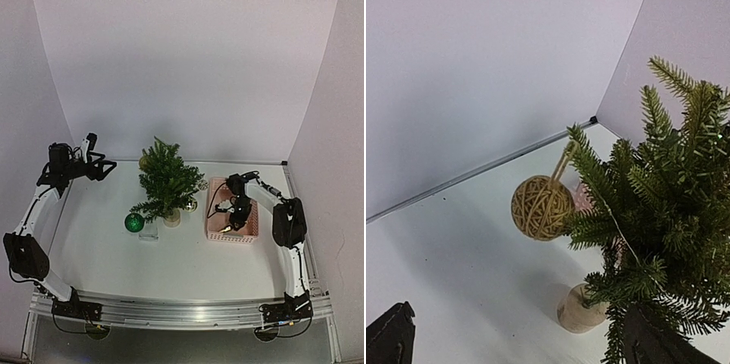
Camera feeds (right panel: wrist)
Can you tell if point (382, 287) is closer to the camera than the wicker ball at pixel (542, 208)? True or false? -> false
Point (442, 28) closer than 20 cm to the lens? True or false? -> false
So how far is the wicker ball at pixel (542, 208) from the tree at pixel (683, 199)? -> Looks like 11.2 cm.
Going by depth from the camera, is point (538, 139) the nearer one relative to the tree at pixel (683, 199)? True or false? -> false
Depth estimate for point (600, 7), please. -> The depth is 58.2 cm.
